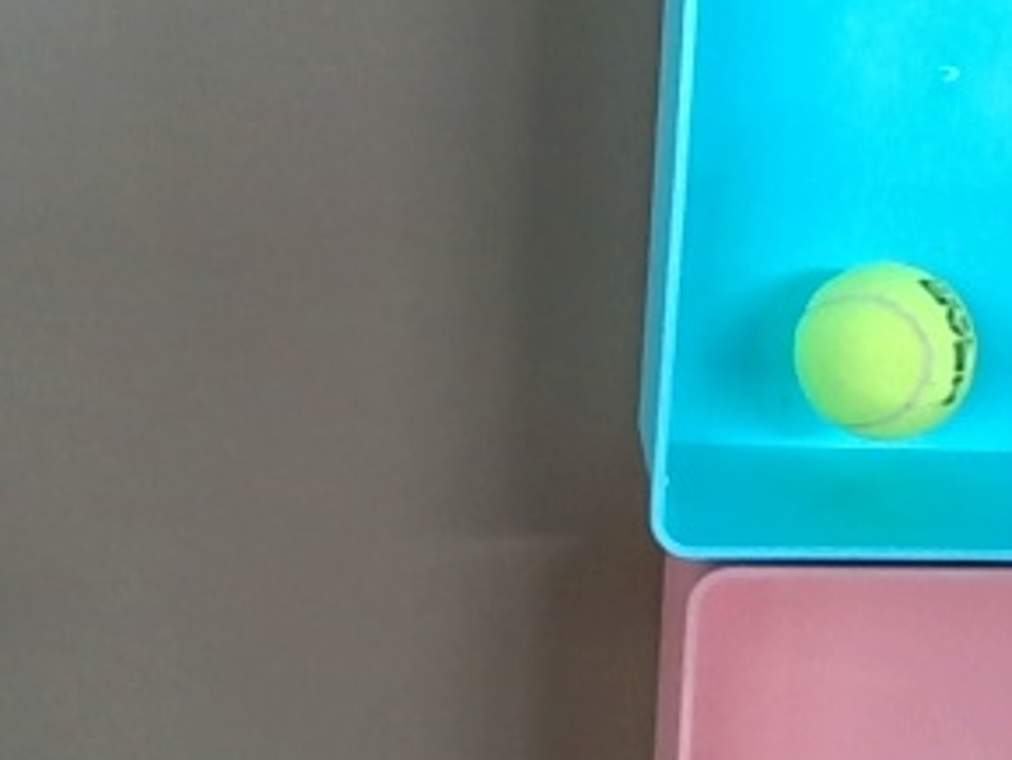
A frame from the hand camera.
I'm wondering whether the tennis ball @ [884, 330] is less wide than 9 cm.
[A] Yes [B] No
[A] Yes

